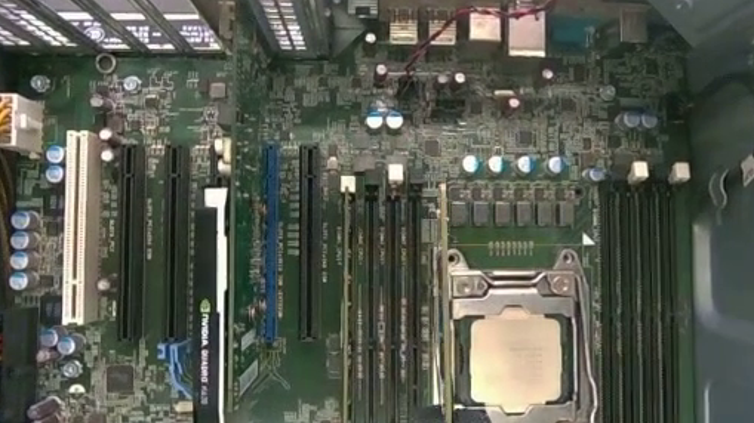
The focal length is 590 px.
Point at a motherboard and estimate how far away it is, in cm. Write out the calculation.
Pixel: (291, 268)
Endpoints: (25, 307), (688, 243)
Size in pixels = √((688 - 25)² + (307 - 243)²) = 666 px
True size ≈ 31.2 cm
Distance = focal length × true size / size in pixels = 590 × 31.2 / 666 = 27.6 cm
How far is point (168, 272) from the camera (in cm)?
26.9
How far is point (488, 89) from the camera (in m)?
0.29
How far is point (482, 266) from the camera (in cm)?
28.0
